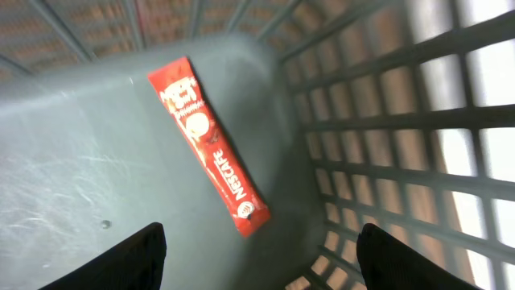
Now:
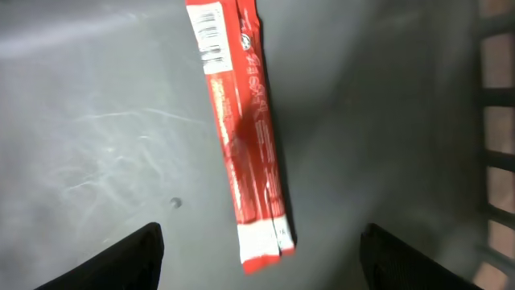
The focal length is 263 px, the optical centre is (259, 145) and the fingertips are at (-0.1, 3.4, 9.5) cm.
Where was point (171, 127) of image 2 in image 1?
[97, 167]
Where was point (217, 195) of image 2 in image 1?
[139, 213]
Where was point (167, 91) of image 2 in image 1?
[93, 142]
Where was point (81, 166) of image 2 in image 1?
[23, 206]
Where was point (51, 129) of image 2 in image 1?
out of view
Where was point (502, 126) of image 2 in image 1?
[328, 145]
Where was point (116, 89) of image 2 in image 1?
[51, 144]
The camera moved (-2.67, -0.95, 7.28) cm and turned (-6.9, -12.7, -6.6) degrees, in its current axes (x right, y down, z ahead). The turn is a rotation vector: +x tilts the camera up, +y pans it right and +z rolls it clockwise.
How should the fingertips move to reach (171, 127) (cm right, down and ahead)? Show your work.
Same point in image 1: (97, 167)
Lens distortion: small
With the camera's turn undone = (97, 167) rotated by (6.9, 12.7, 6.6) degrees = (169, 121)
Shift in y = 121 − 127 = -6 px, too small to triangulate
Depth ≈ 13.9 cm
Right of the camera = (x − centre x) × depth / focal length = (171 − 259) × 13.9 / 263 = -4.7 cm
Down from the camera = (y − centre y) × depth / focal length = (127 − 145) × 13.9 / 263 = -1.0 cm
Offset = (right, down, depth) − fingertips = (-4.7, -1.0, 13.9) − (-0.1, 3.4, 9.5) = (-4.6, -4.4, 4.4) cm
Is that point where the fingertips would close? no
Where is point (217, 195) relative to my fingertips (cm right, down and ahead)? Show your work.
Same point in image 1: (139, 213)
Lens distortion: small
With the camera's turn undone = (139, 213) rotated by (6.9, 12.7, 6.6) degrees = (201, 167)
Shift in y = 167 − 195 = -28 px
Pixels from centre = 167 − 145 = 22 px
Depth = (focal length × move down − pixels from centre × move ahead) / shift = (263 × (-0.95) − 22 × 7.28) / (-28) = (-249.85 − 160.16) / (-28) = -410.01 / (-28) = 14.6 cm
Right of the camera = (x − centre x) × depth / focal length = (217 − 259) × 14.6 / 263 = -2.3 cm
Down from the camera = (y − centre y) × depth / focal length = (195 − 145) × 14.6 / 263 = 2.8 cm
Offset = (right, down, depth) − fingertips = (-2.3, 2.8, 14.6) − (-0.1, 3.4, 9.5) = (-2.2, -0.6, 5.1) cm
Is that point where the fingertips would close? no
